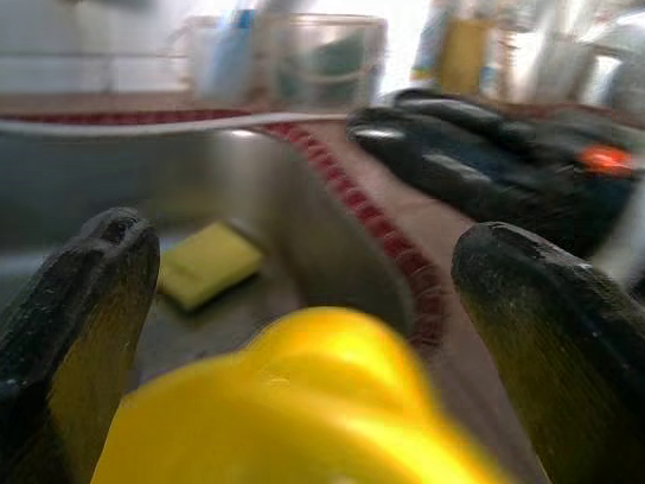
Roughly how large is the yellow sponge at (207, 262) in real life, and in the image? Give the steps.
Actual span ≈ 9.7 cm
Opposite edges: (163, 290), (244, 241)
Span in the image = √((244 − 163)² + (290 − 241)²) = 95 px
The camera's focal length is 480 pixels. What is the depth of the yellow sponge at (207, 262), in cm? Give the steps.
Depth = focal length × actual span / span in the image = 480 × 9.7 / 95 = 49.0 cm
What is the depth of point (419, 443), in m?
0.131
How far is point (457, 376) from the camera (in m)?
0.214
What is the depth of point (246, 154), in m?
0.478
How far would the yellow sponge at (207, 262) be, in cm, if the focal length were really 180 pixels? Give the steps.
Depth = focal length × actual span / span in the image = 180 × 9.7 / 95 = 18.4 cm
